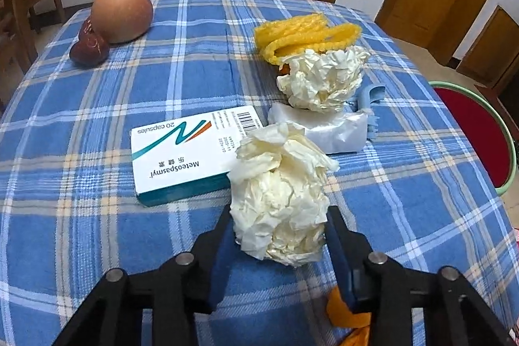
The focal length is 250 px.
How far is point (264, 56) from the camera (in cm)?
18.3
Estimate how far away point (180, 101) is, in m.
0.189
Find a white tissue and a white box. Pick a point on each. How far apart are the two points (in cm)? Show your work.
White tissue: pixel (277, 175), depth: about 11.3 cm
White box: pixel (186, 157), depth: about 13.8 cm
Difference in the image plane: about 5.6 cm
Depth difference = 13.8 - 11.3 = 2.5 cm
Total distance = sqrt(difference in the image plane^2 + depth difference^2) = sqrt(5.6^2 + 2.5^2) = 6.1 cm
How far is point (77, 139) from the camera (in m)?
0.143
